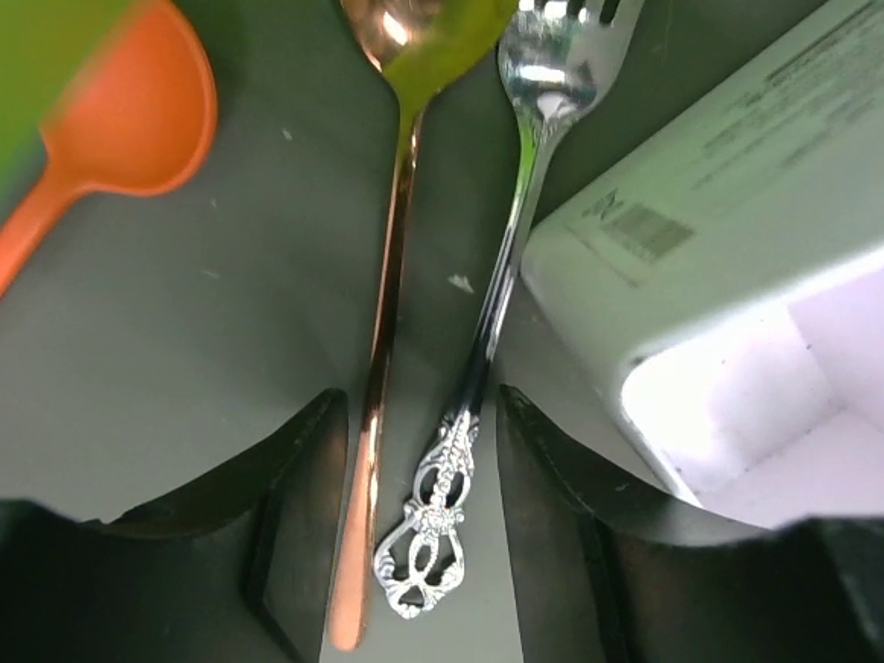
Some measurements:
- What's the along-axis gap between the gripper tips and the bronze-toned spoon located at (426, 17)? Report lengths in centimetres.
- around 4.1 centimetres
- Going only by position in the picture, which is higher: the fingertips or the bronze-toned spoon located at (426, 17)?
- the bronze-toned spoon located at (426, 17)
